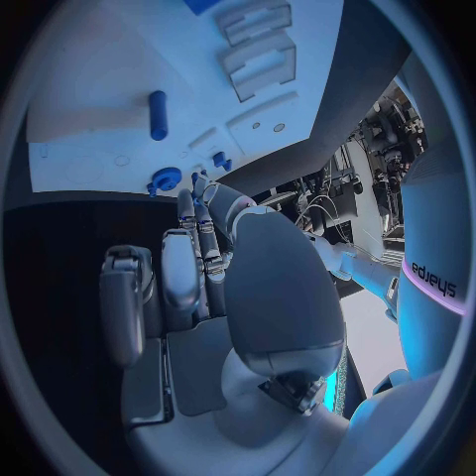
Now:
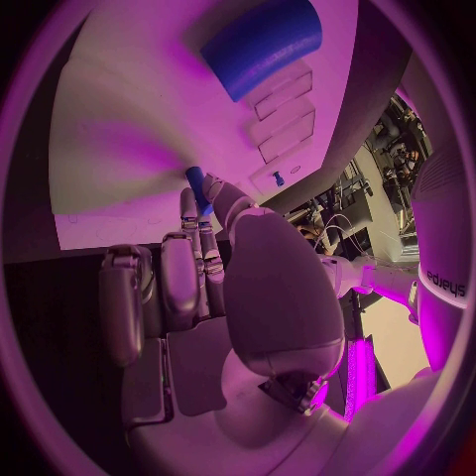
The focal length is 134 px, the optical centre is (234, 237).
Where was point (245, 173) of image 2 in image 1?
[221, 117]
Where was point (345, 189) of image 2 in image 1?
[334, 180]
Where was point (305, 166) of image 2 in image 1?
[291, 128]
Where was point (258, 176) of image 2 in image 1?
[236, 123]
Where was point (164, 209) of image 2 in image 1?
[132, 148]
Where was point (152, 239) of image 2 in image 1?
[123, 187]
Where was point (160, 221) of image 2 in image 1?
[129, 163]
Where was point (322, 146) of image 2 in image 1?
[310, 109]
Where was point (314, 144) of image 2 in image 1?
[301, 102]
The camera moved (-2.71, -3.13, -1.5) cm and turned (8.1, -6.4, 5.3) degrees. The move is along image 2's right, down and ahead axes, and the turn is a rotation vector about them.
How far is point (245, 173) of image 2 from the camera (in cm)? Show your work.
Same point in image 1: (221, 117)
Lens distortion: too large to triangulate
Estimated depth ≈ 18.9 cm
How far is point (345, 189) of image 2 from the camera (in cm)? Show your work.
Same point in image 1: (334, 180)
Lens distortion: too large to triangulate
Estimated depth ≈ 117.8 cm
